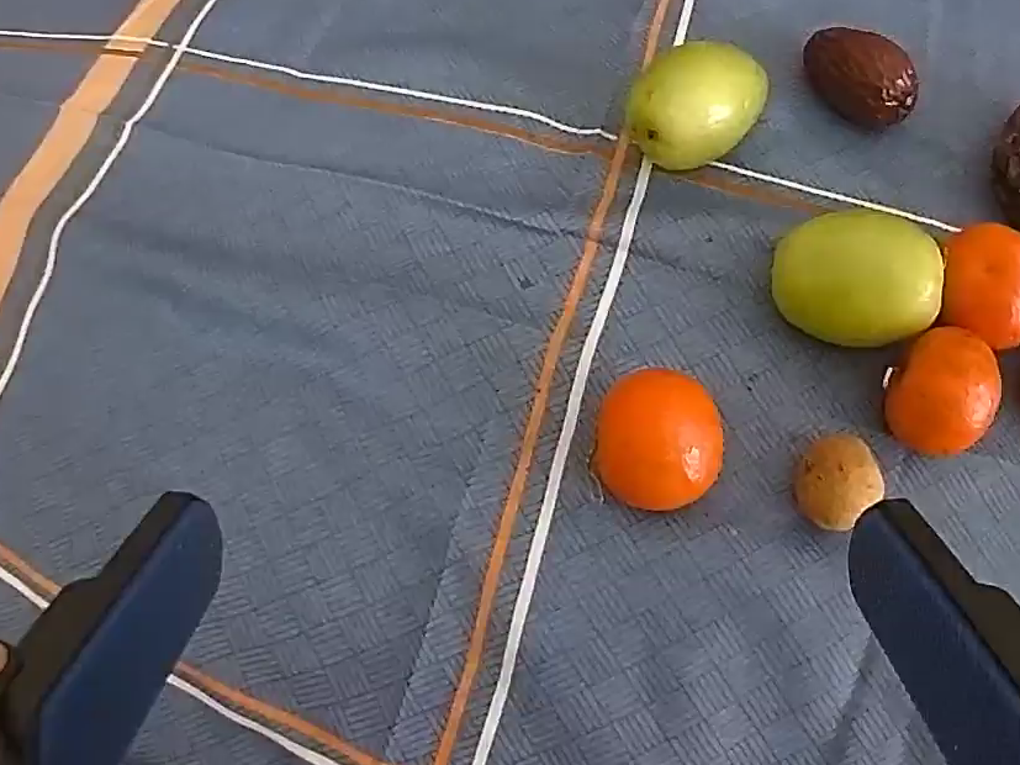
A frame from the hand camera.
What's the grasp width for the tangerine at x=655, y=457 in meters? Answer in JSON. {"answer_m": 0.032}
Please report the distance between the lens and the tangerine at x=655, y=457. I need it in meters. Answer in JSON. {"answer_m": 0.176}
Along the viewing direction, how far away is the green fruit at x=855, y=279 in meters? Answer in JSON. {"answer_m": 0.189}
